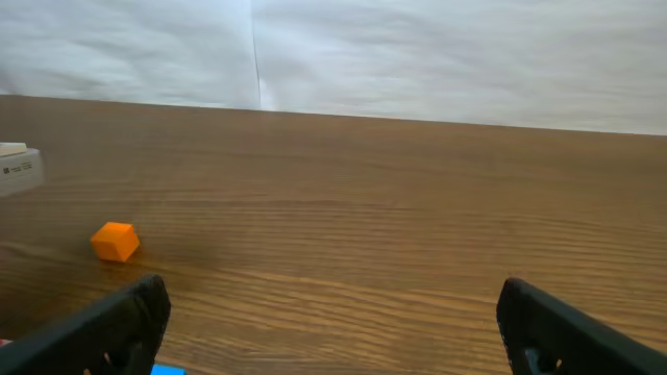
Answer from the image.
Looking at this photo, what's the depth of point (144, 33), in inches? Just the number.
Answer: 23.6
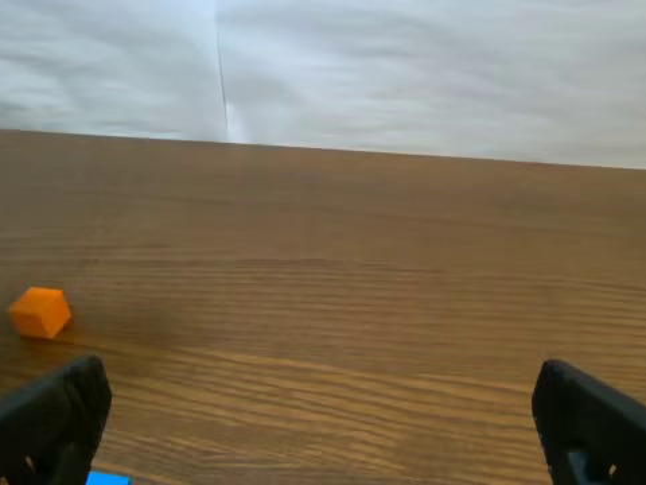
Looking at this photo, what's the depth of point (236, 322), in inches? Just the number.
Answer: 13.5
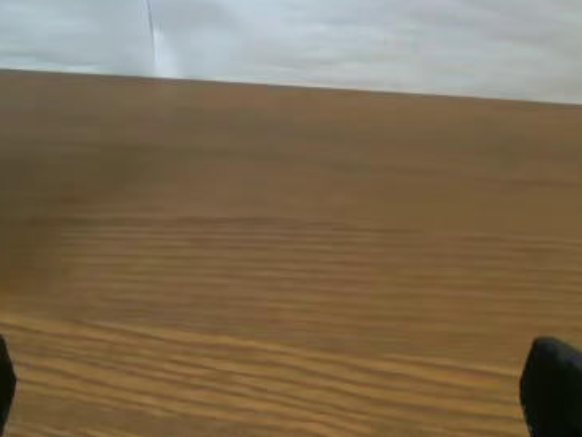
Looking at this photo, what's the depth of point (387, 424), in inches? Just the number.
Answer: 10.7
